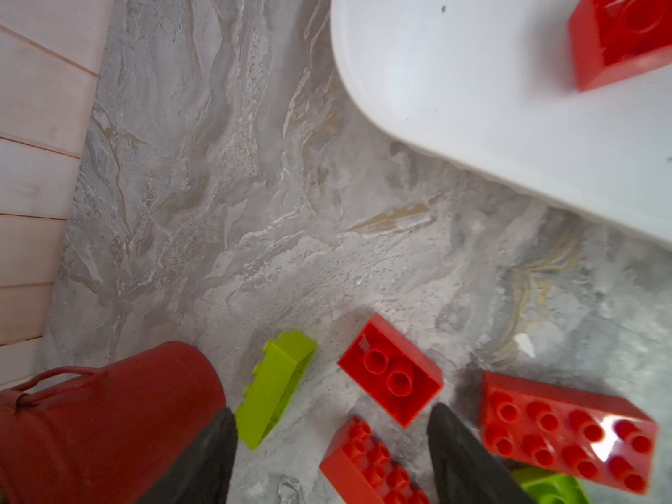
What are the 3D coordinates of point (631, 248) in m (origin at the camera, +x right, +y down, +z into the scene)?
(0.138, -0.002, 0.133)

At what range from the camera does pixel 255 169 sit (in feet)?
0.649

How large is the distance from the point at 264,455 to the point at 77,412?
0.394ft

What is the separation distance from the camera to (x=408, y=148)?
164mm

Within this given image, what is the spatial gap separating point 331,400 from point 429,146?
157 mm

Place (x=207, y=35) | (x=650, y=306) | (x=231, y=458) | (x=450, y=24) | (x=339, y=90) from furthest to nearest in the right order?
1. (x=207, y=35)
2. (x=339, y=90)
3. (x=450, y=24)
4. (x=650, y=306)
5. (x=231, y=458)

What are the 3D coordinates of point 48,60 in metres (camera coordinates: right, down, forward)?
(-0.250, -0.156, 0.245)

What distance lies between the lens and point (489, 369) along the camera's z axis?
0.506 feet

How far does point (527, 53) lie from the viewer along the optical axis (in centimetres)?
14.3

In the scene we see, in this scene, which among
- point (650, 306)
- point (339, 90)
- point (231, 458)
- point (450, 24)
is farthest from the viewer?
point (339, 90)

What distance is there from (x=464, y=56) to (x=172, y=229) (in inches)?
8.86

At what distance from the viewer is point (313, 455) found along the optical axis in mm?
190

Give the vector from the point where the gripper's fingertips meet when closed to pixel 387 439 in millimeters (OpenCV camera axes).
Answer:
(35, 56, 81)

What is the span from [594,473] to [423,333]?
88mm

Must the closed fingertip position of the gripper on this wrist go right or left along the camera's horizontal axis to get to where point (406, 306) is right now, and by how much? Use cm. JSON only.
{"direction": "right", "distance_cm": 4.4}

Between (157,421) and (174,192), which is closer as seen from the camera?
(157,421)

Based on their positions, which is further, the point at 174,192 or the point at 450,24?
the point at 174,192

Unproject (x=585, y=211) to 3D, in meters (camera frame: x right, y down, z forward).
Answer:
(0.076, -0.011, 0.088)

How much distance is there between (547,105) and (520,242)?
6.3 cm

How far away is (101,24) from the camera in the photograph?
0.265 m

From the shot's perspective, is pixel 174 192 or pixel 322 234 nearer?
pixel 322 234

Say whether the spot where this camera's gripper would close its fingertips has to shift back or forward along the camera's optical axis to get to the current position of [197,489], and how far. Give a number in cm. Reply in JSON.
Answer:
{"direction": "back", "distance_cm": 2.8}

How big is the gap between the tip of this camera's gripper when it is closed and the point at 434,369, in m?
0.079

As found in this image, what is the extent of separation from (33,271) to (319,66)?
0.351 m

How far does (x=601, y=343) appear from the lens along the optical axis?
5.44 inches

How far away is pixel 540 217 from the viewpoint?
14.4 cm

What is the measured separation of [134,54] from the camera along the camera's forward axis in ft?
0.758
